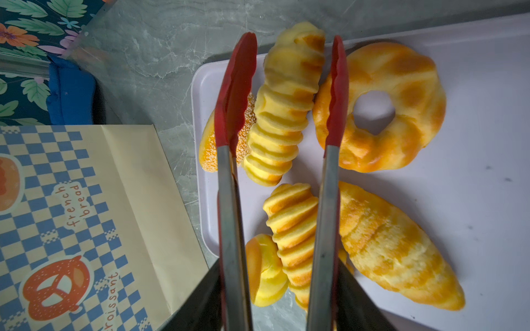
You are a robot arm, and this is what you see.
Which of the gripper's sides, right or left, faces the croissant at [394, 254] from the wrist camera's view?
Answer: right
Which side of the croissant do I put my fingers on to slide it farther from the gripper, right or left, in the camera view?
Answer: left
